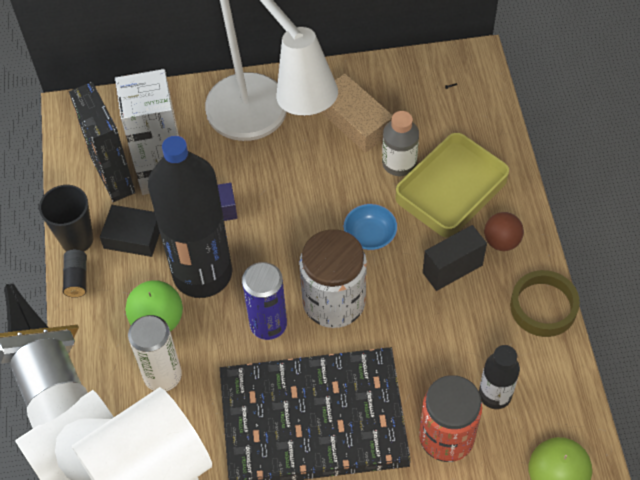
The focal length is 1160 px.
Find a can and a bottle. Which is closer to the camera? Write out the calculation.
Can: at (265, 300), depth ≈ 152.2 cm
Bottle: at (400, 144), depth ≈ 169.8 cm
Depths: 152.2 < 169.8
Answer: can
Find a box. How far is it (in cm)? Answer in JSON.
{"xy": [102, 141], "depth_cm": 162.6}
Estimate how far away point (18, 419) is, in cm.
242.7
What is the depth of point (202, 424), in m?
1.563
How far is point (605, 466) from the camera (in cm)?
151.9
